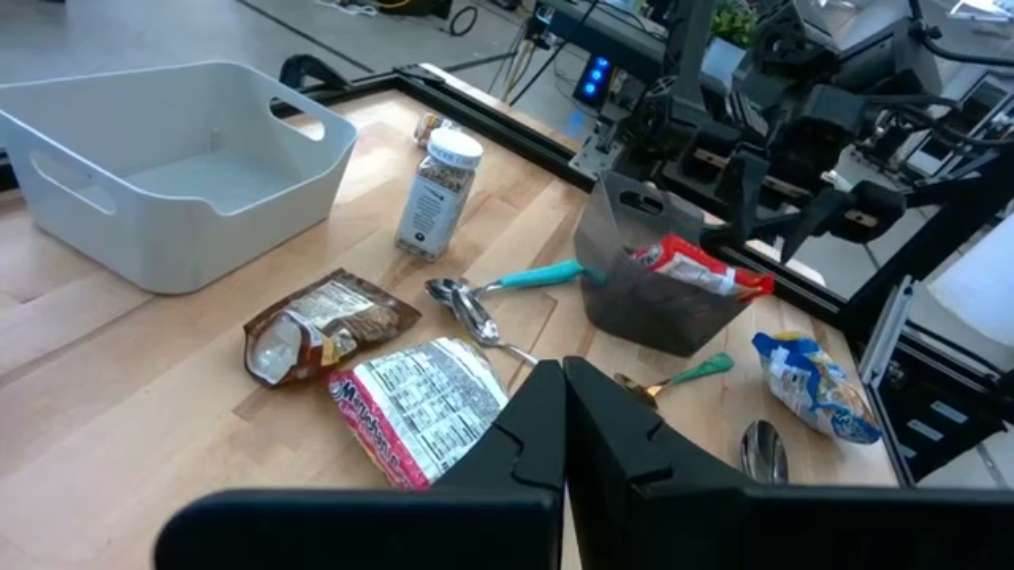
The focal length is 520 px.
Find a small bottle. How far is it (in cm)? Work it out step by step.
Location: (446, 173)
Edge pixels: (417, 253), (460, 132)
Apparent size = √((460 - 417)² + (253 - 132)²) = 128 px
True size ≈ 11.1 cm
Depth = focal length × true size / apparent size = 520 × 11.1 / 128 = 45.1 cm
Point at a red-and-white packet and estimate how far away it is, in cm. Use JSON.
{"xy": [674, 258], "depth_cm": 41.5}
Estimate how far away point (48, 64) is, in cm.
194.9
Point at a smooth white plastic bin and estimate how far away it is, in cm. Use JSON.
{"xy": [175, 181], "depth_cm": 41.0}
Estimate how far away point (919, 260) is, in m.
0.63
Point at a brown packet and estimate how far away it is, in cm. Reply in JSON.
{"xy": [339, 317], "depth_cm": 35.2}
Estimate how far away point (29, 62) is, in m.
1.92
